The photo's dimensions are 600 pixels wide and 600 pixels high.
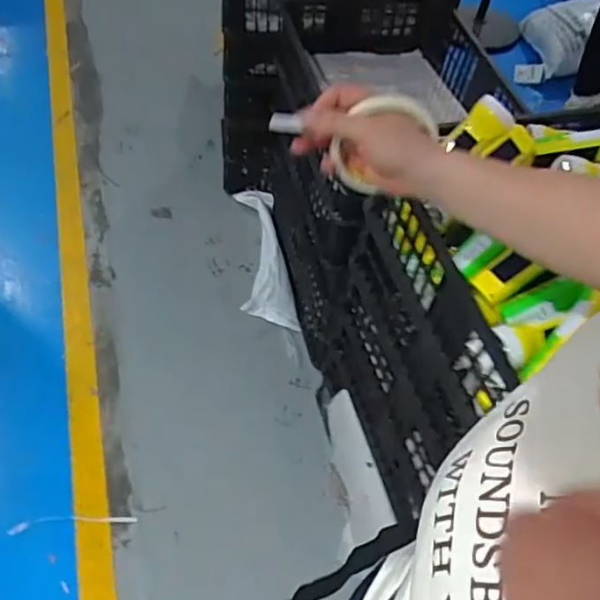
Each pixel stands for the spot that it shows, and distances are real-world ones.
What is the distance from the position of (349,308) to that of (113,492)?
2.302ft

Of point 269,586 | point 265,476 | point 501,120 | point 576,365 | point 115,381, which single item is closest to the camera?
point 576,365

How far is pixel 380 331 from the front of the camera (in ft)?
3.418

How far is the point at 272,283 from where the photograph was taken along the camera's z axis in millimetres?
1677

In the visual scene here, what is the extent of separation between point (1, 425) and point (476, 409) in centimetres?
123.9

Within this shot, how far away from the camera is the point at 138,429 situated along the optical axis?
1454mm

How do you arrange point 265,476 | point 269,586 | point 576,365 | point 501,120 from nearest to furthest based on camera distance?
point 576,365
point 501,120
point 269,586
point 265,476

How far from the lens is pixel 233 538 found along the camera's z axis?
4.188 feet

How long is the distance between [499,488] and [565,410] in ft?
0.148

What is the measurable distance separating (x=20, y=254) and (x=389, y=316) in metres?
1.368

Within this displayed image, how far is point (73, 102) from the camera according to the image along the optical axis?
2.596m

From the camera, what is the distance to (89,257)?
180.3cm

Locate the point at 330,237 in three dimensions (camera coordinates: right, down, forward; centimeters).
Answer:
(6.2, -13.0, 124.9)

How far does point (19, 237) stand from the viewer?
1919 millimetres

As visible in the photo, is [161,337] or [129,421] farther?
[161,337]

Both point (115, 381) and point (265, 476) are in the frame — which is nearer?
point (265, 476)

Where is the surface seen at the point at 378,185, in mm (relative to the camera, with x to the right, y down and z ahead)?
(70, -102, 538)

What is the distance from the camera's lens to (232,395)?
153.0 centimetres

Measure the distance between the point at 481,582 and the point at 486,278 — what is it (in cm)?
53.4

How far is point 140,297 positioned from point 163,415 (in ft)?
1.372

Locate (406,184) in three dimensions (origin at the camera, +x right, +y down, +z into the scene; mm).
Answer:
(89, -97, 505)

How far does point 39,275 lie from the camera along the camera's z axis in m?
1.872

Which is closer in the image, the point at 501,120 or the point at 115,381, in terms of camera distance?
the point at 501,120
